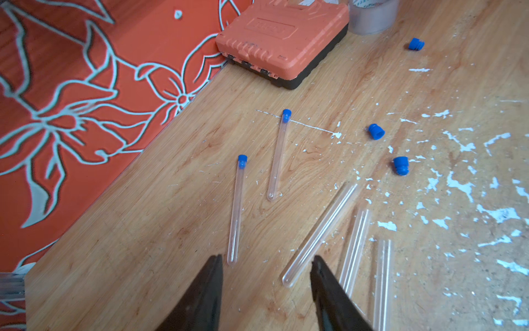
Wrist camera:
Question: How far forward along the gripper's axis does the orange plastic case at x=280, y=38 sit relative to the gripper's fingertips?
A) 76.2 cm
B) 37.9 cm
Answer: B) 37.9 cm

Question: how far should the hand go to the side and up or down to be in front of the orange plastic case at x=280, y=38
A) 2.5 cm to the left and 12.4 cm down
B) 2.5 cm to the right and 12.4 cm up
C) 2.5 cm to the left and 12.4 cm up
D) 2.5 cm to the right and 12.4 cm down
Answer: B) 2.5 cm to the right and 12.4 cm up

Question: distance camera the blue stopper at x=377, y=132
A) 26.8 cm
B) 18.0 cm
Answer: A) 26.8 cm

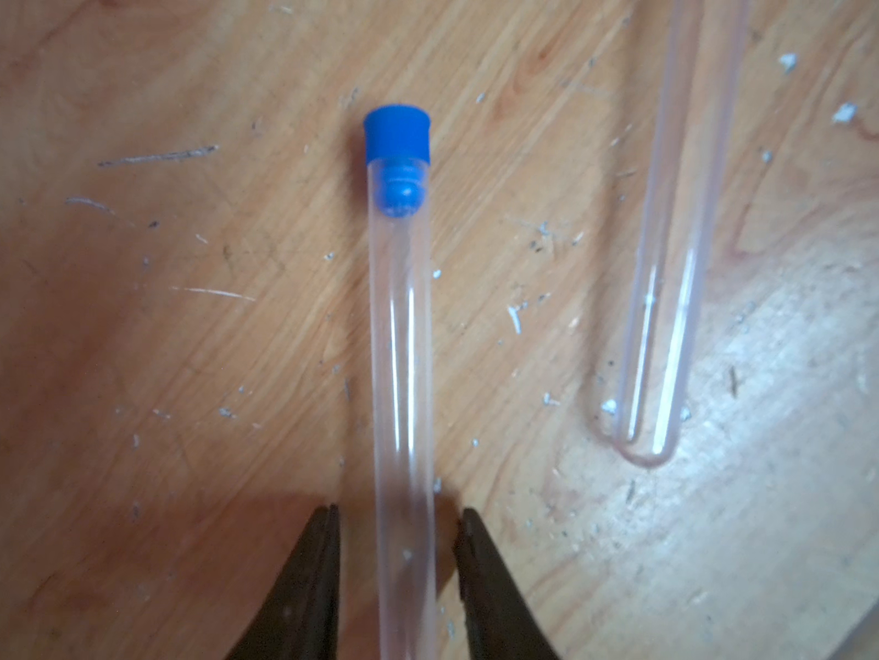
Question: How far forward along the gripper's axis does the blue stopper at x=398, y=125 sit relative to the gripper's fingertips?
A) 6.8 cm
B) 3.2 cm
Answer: B) 3.2 cm

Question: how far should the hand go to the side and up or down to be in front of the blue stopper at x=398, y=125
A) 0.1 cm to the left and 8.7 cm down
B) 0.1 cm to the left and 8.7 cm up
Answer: B) 0.1 cm to the left and 8.7 cm up

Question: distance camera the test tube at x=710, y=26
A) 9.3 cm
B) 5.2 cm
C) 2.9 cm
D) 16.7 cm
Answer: A) 9.3 cm

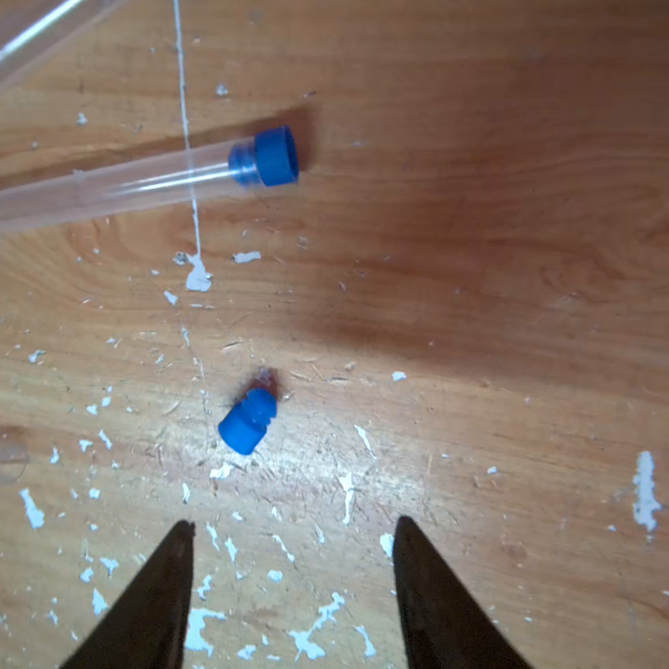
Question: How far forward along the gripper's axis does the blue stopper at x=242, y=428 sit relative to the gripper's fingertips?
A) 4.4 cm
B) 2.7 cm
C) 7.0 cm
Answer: A) 4.4 cm

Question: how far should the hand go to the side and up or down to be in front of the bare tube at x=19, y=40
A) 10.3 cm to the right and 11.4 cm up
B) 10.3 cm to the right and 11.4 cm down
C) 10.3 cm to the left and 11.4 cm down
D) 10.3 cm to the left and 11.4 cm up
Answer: D) 10.3 cm to the left and 11.4 cm up

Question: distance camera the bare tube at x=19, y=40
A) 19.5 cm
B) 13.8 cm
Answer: B) 13.8 cm

